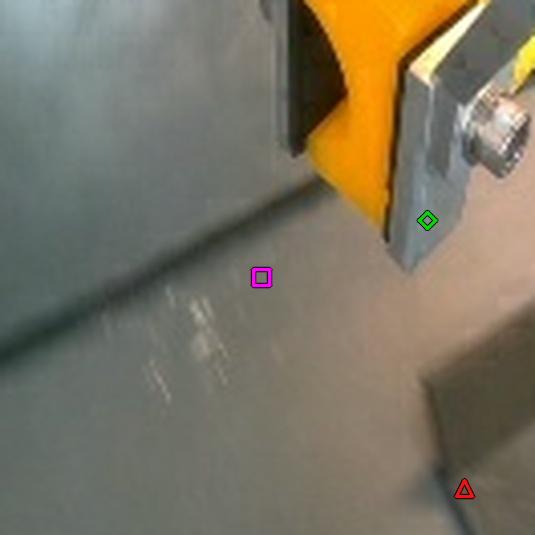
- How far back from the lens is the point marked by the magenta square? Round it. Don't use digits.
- Thirteen inches
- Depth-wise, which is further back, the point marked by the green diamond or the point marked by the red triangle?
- The point marked by the red triangle
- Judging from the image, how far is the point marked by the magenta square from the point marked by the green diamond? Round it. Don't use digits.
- Eight inches
